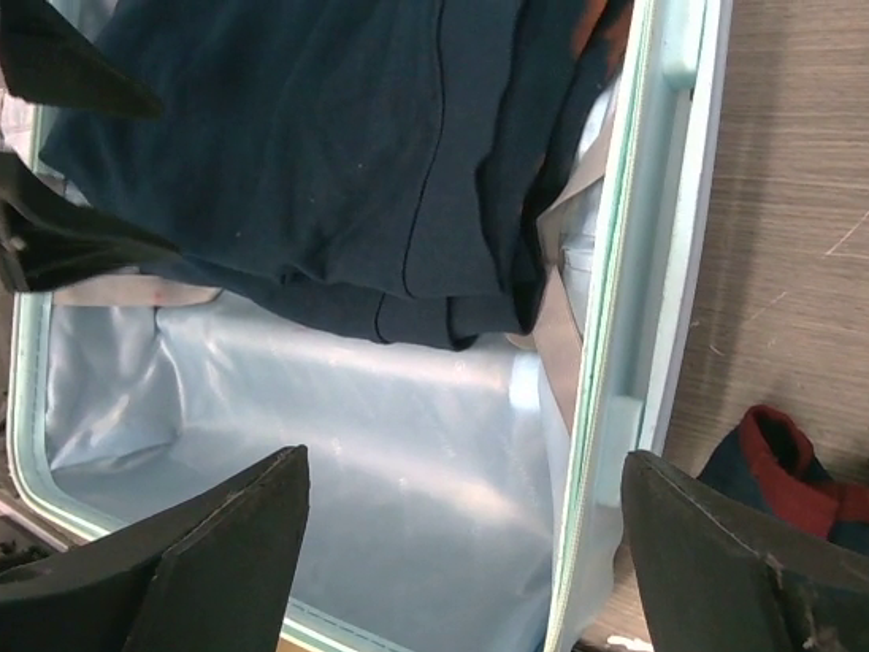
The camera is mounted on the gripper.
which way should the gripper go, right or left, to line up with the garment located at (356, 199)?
left
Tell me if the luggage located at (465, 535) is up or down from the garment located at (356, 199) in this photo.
down
